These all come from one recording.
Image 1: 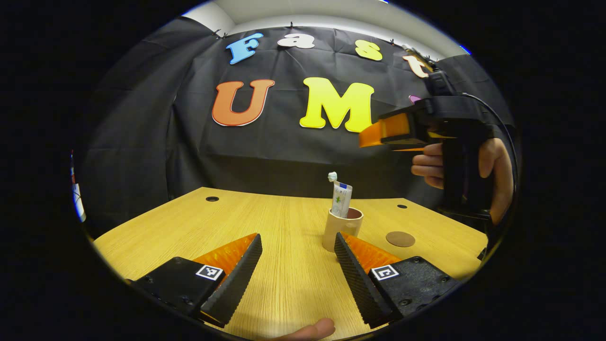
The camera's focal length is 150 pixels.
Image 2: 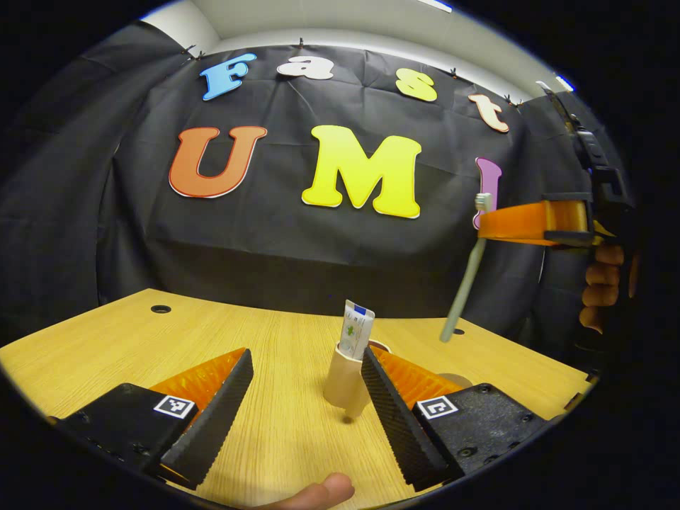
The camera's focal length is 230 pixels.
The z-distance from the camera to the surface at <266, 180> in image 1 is 603 mm.
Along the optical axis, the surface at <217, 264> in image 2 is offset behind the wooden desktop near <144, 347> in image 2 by 293 mm.
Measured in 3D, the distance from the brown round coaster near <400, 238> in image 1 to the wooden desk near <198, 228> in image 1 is 495 mm.
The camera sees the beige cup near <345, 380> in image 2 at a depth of 223 mm.
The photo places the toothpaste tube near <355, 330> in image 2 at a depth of 230 mm.
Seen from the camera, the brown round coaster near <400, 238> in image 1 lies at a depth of 295 mm.
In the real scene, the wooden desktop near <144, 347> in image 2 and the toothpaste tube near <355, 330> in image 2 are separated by 328 mm, point to point.
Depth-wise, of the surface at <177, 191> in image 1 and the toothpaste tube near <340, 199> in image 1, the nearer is the toothpaste tube near <340, 199> in image 1.
